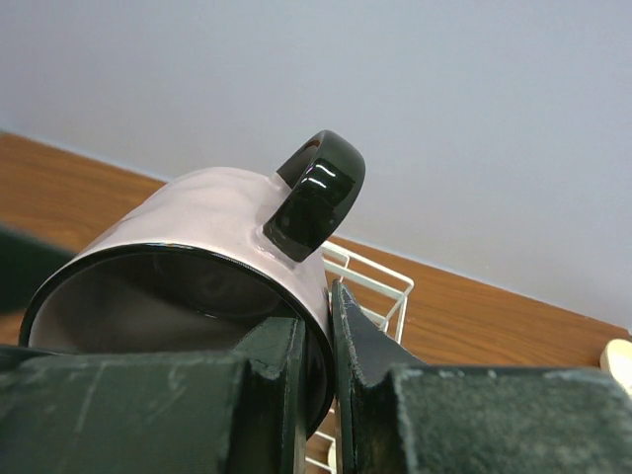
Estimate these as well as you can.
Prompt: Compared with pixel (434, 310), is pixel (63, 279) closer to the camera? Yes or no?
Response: Yes.

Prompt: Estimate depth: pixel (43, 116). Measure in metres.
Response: About 0.584 m.

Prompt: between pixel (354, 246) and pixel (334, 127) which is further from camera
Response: Pixel (354, 246).

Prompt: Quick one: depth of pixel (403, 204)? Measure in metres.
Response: About 0.586 m.

